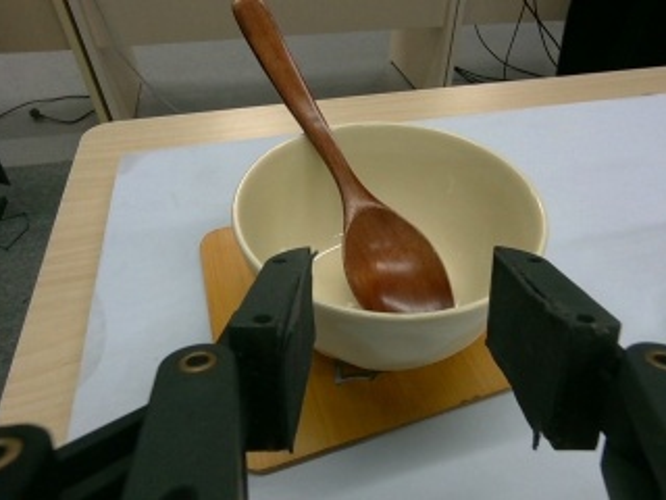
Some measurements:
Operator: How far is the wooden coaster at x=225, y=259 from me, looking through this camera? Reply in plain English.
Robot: From the lens, the wooden coaster at x=225, y=259 is about 24.7 cm away.
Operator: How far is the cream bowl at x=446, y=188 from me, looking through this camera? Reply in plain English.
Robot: From the lens, the cream bowl at x=446, y=188 is about 22.0 cm away.
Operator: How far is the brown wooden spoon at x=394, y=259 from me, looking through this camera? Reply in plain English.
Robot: From the lens, the brown wooden spoon at x=394, y=259 is about 18.8 cm away.
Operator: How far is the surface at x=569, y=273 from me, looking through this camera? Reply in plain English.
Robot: From the lens, the surface at x=569, y=273 is about 23.9 cm away.
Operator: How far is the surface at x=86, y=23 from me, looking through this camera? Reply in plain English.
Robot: From the lens, the surface at x=86, y=23 is about 134.9 cm away.
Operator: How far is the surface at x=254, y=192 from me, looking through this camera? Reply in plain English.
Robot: From the lens, the surface at x=254, y=192 is about 19.1 cm away.
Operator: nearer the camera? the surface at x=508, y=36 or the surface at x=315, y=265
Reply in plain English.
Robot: Between the surface at x=508, y=36 and the surface at x=315, y=265, the lens is nearest to the surface at x=315, y=265.
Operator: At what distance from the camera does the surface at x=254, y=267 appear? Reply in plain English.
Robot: From the look of it, the surface at x=254, y=267 is 15.2 cm from the camera.
